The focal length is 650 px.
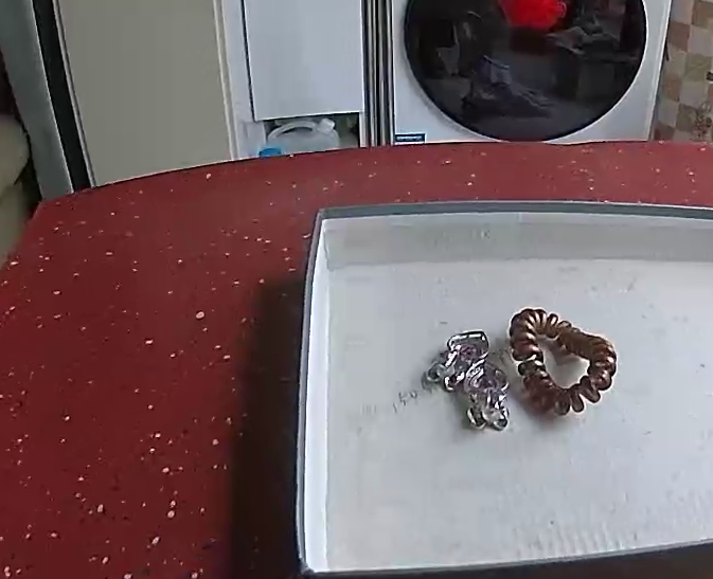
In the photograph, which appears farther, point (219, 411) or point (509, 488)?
point (219, 411)

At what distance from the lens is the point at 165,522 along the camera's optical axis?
8.67 inches

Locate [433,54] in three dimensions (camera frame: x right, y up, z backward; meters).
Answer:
(0.139, 0.476, -1.245)

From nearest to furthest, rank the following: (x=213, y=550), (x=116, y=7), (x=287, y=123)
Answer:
(x=213, y=550) < (x=116, y=7) < (x=287, y=123)

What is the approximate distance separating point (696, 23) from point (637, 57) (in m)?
0.19

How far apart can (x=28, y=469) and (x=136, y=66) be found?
865 mm

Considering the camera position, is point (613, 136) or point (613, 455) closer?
point (613, 455)

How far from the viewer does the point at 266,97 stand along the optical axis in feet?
4.38

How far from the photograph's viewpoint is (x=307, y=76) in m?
1.31

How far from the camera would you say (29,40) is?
0.92m

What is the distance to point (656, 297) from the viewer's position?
12.20 inches

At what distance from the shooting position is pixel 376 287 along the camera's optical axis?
1.073 feet

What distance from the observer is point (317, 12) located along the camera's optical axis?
1.23 meters

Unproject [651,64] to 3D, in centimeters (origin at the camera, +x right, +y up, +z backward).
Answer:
(59.9, 51.6, -124.8)

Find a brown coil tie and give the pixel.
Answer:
(560, 364)

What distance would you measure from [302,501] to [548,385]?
0.370 feet

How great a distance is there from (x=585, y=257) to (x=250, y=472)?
21.3cm

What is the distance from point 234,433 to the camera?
0.26m
